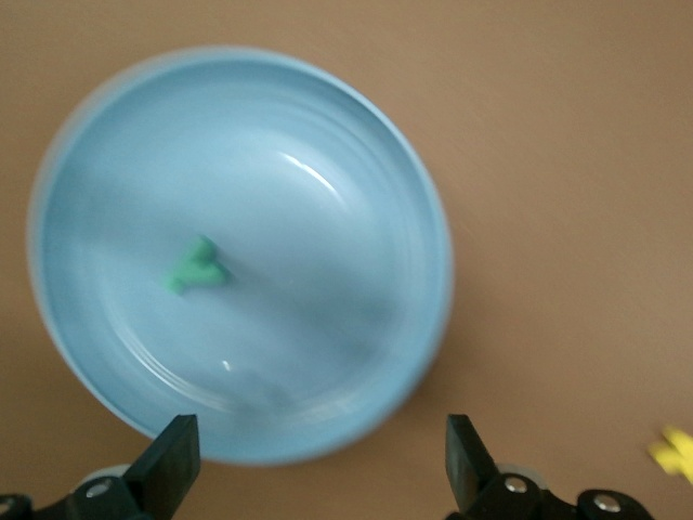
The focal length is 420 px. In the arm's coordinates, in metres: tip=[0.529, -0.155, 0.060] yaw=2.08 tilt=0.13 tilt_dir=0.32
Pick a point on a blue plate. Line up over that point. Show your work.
Blue plate: pixel (239, 244)
Spot straight below the gripper: (333, 356)
Gap right in the image ≈ -0.046 m
Gap up in the image ≈ 0.061 m
Image right, in the arm's axes = (cos(yaw), sin(yaw)) = (cos(2.08), sin(2.08)) = (-0.487, 0.873)
Image up, in the arm's axes = (-sin(yaw), cos(yaw)) = (-0.873, -0.487)
Move = gap right × image right + gap up × image up = -0.046 × (-0.487, 0.873) + 0.061 × (-0.873, -0.487) = (-0.031, -0.070) m
Target = tip + move = (0.529, -0.155) + (-0.031, -0.070) = (0.498, -0.225) m
Length of the move = √((-0.031)² + (-0.070)²) = 0.077 m
Lined up to begin with (within 0.02 m)? 0.077 ≥ 0.02, so no
